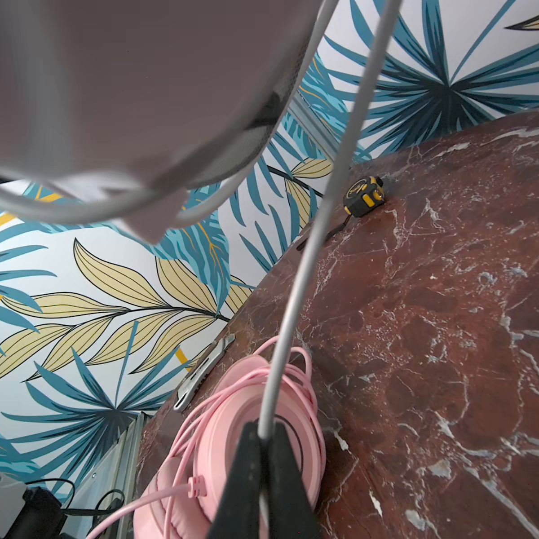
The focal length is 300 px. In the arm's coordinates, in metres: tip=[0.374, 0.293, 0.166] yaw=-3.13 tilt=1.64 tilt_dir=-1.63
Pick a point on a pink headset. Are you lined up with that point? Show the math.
Pink headset: at (175, 515)
Spot straight below the gripper: (258, 437)
Offset right in the image ≈ -0.137 m
Offset up in the image ≈ 0.066 m, ignoring height (the point only appears below the landing spot because of the viewpoint)
Image right, in the arm's axes = (cos(yaw), sin(yaw)) = (cos(-3.13), sin(-3.13)) = (-1.000, -0.012)
Image up, in the arm's axes = (-sin(yaw), cos(yaw)) = (0.012, -1.000)
Move = offset right * image right + offset up * image up = -0.137 * (-1.000, -0.012) + 0.066 * (0.012, -1.000) = (0.138, -0.064) m
Goal = tip + move = (0.374, 0.293) + (0.138, -0.064) = (0.512, 0.229) m
Distance to move = sqrt(0.138^2 + (-0.064)^2) = 0.152 m
Lined up (within 0.02 m)? 0.152 >= 0.02, so no
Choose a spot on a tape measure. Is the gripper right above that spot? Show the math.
Tape measure: at (364, 197)
Spot straight below the gripper: (258, 437)
Offset right in the image ≈ 0.123 m
Offset up in the image ≈ 0.400 m
Image right, in the arm's axes = (cos(yaw), sin(yaw)) = (cos(-3.13), sin(-3.13)) = (-1.000, -0.012)
Image up, in the arm's axes = (-sin(yaw), cos(yaw)) = (0.012, -1.000)
Move = offset right * image right + offset up * image up = 0.123 * (-1.000, -0.012) + 0.400 * (0.012, -1.000) = (-0.118, -0.401) m
Goal = tip + move = (0.374, 0.293) + (-0.118, -0.401) = (0.256, -0.108) m
Distance to move = sqrt((-0.118)^2 + (-0.401)^2) = 0.418 m
Lined up (within 0.02 m)? 0.418 >= 0.02, so no
